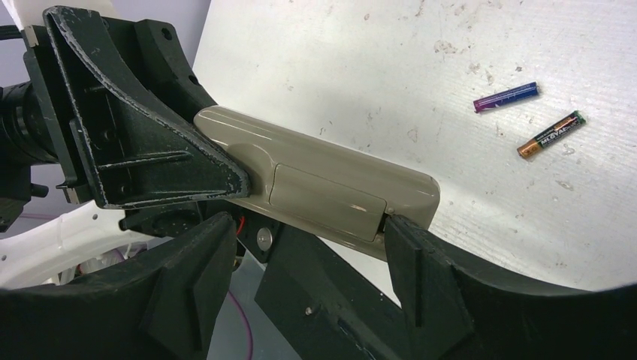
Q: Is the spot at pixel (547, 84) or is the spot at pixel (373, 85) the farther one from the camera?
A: The spot at pixel (373, 85), by depth.
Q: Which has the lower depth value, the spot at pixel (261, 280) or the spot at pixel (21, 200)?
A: Going with the spot at pixel (21, 200).
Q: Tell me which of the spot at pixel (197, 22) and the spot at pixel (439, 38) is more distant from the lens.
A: The spot at pixel (197, 22) is further.
